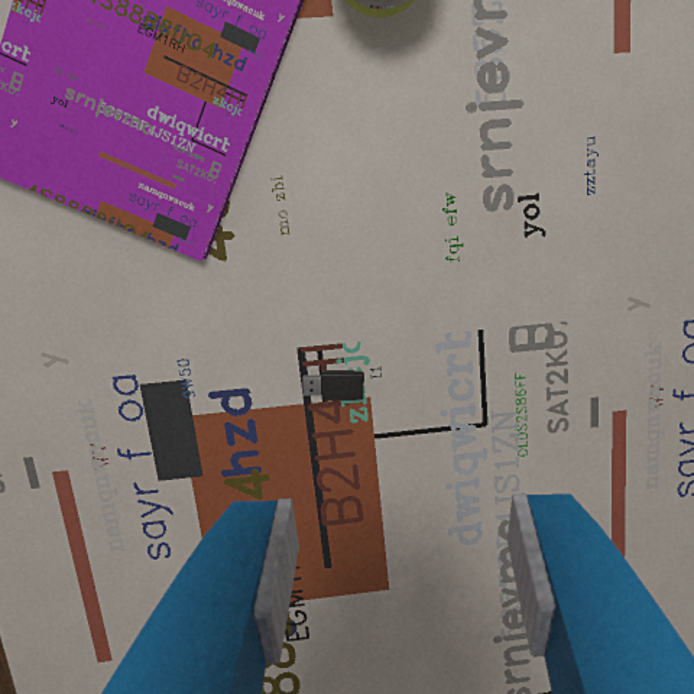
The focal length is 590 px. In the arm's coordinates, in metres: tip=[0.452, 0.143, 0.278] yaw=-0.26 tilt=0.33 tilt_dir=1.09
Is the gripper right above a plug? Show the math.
Plug: pixel (336, 385)
Spot straight below the gripper: (364, 286)
Error right in the picture ≈ -0.021 m
Error up in the picture ≈ -0.061 m
Picture right, in the arm's axes = (cos(yaw), sin(yaw)) = (cos(-0.26), sin(-0.26)) = (0.966, -0.257)
Picture up, in the arm's axes = (-sin(yaw), cos(yaw)) = (0.257, 0.966)
Move = error right × picture right + error up × picture up = -0.021 × (0.966, -0.257) + (-0.061) × (0.257, 0.966) = (-0.036, -0.054) m
Target = tip + move = (0.452, 0.143) + (-0.036, -0.054) = (0.416, 0.089) m
Length of the move = √((-0.036)² + (-0.054)²) = 0.065 m
Lined up (within 0.02 m)? 0.065 ≥ 0.02, so no
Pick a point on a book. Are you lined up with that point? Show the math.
Book: pixel (133, 107)
Spot straight below the gripper: (364, 286)
Error right in the picture ≈ -0.125 m
Error up in the picture ≈ 0.104 m
Picture right, in the arm's axes = (cos(yaw), sin(yaw)) = (cos(-0.26), sin(-0.26)) = (0.966, -0.257)
Picture up, in the arm's axes = (-sin(yaw), cos(yaw)) = (0.257, 0.966)
Move = error right × picture right + error up × picture up = -0.125 × (0.966, -0.257) + 0.104 × (0.257, 0.966) = (-0.094, 0.133) m
Target = tip + move = (0.452, 0.143) + (-0.094, 0.133) = (0.358, 0.276) m
Length of the move = √((-0.094)² + 0.133²) = 0.163 m
Lined up (within 0.02 m)? 0.163 ≥ 0.02, so no
